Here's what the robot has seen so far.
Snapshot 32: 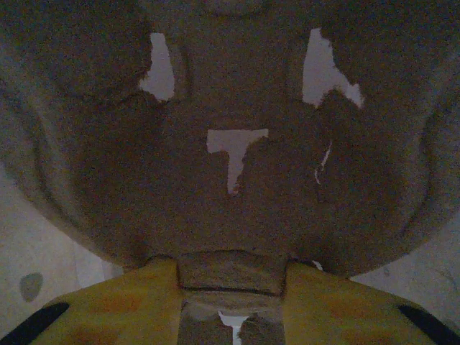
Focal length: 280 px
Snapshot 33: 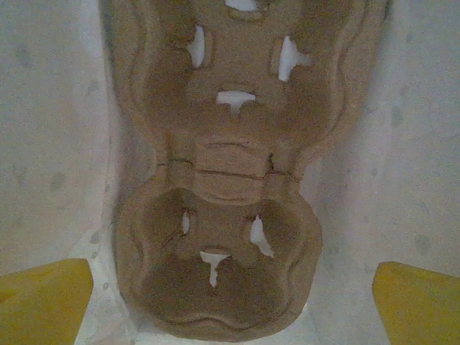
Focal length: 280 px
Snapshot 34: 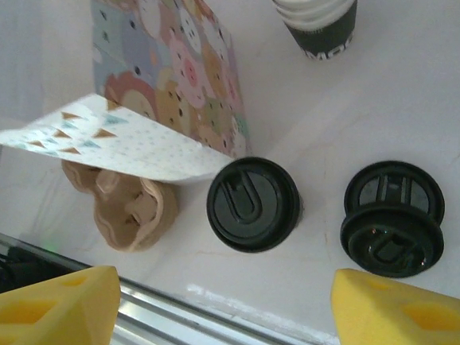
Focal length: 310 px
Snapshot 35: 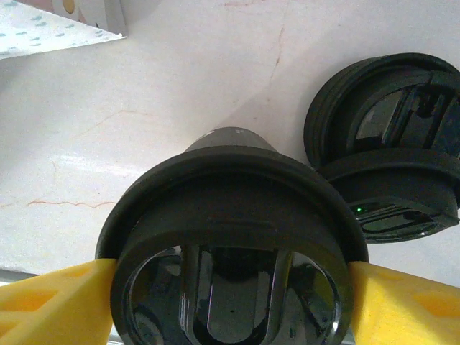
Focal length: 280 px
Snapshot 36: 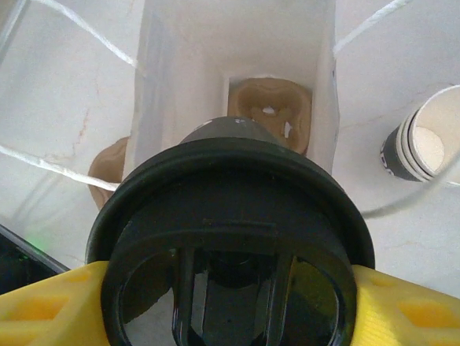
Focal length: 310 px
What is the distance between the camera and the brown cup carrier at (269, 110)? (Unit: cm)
around 43.4cm
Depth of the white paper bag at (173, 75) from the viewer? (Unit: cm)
around 23.5cm
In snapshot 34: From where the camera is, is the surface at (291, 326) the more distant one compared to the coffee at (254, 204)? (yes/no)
yes
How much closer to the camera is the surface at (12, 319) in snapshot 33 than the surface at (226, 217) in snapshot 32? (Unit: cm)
2.6cm
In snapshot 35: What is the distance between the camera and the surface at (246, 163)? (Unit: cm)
around 7.8cm
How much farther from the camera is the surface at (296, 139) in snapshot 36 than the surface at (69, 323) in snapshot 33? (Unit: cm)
30.8cm
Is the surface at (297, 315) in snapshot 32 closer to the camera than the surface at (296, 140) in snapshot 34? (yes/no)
yes
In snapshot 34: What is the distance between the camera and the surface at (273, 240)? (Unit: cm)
around 27.1cm
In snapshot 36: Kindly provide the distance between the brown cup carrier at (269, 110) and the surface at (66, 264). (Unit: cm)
around 38.5cm
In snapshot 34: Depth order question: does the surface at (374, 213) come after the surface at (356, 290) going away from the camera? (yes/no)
yes
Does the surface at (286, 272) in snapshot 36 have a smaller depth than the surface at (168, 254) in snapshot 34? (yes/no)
yes
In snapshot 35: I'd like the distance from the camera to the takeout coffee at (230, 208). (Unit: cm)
around 7.1cm
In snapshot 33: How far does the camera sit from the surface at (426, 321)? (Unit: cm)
around 7.1cm
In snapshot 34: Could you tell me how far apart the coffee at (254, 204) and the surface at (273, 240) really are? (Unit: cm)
around 3.5cm
